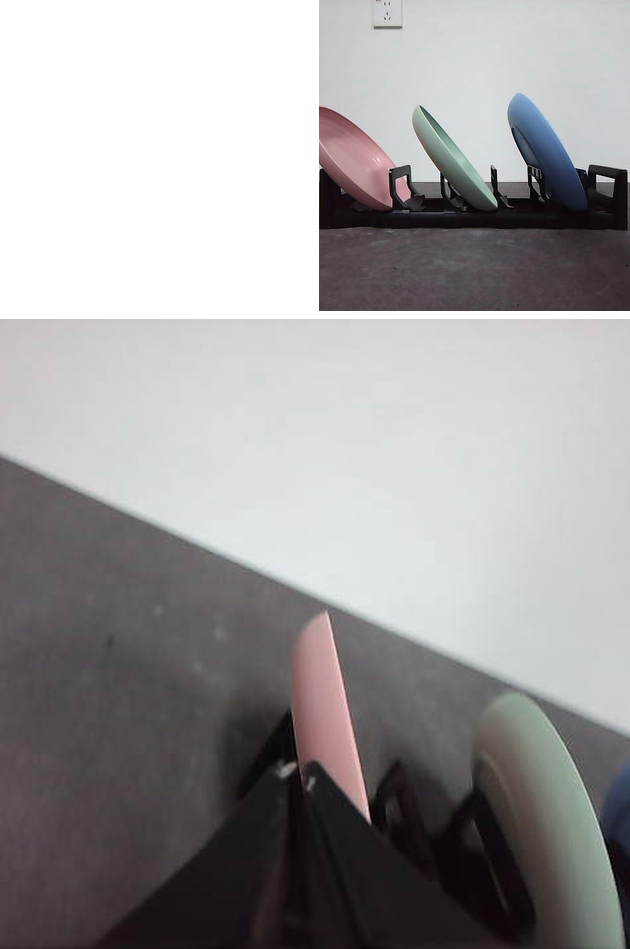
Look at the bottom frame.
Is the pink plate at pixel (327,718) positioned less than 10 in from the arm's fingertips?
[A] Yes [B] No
[A] Yes

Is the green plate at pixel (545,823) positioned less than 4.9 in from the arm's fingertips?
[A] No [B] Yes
[A] No

